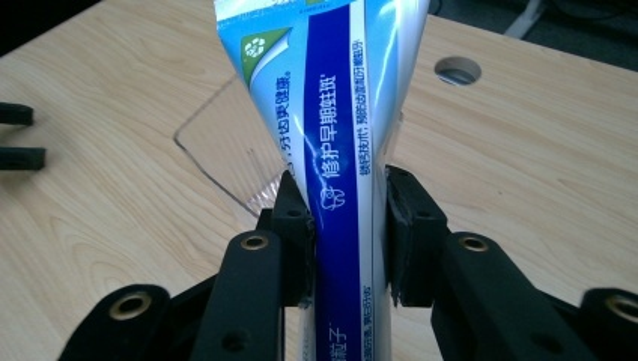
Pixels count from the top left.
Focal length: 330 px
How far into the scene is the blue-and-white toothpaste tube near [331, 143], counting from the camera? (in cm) approx. 8.0 centimetres
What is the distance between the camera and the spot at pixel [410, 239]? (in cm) approx. 7.6 centimetres
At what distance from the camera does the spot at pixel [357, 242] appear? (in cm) approx. 8.0 centimetres
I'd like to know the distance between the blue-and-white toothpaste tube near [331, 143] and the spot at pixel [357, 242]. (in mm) approx. 25 millimetres
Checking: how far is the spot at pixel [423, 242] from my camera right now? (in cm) approx. 7.6 centimetres
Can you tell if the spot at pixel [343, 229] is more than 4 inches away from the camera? no
